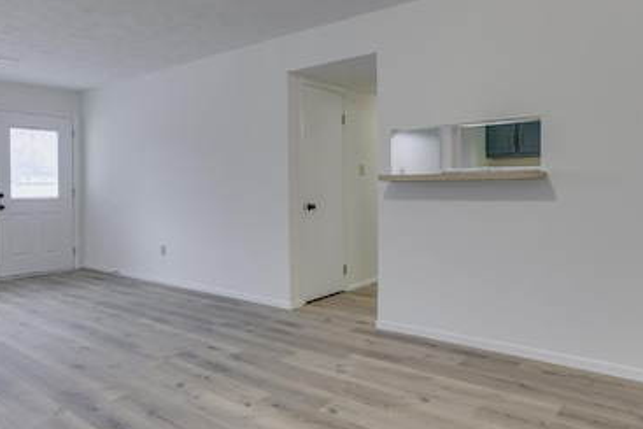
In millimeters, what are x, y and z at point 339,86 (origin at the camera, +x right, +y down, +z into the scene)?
(191, -1353, 4877)

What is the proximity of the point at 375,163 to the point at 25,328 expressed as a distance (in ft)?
12.4

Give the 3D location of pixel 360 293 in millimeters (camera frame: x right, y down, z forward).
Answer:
(419, 829, 5058)

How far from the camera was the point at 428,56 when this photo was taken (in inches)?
133

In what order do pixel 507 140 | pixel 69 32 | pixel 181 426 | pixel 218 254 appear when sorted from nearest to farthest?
pixel 181 426
pixel 507 140
pixel 69 32
pixel 218 254

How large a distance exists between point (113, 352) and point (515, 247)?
2837 millimetres

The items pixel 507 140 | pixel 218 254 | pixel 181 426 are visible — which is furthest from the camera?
pixel 218 254

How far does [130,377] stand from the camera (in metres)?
2.93

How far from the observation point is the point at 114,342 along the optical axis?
11.7 ft

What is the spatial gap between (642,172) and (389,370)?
187cm

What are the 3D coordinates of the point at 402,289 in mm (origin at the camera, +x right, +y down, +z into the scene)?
(624, 571, 3639)

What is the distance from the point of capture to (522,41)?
2968mm

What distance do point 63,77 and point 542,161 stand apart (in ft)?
18.2

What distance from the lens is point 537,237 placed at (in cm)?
299

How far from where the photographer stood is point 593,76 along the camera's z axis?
2737 millimetres

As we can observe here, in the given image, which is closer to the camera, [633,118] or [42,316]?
[633,118]

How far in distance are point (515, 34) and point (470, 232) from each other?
1348 millimetres

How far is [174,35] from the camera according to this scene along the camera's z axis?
164 inches

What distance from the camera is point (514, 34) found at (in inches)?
118

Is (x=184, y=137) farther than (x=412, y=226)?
Yes

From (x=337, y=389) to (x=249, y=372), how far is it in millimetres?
599

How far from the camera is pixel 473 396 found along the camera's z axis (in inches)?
102

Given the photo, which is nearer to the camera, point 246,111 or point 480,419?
point 480,419
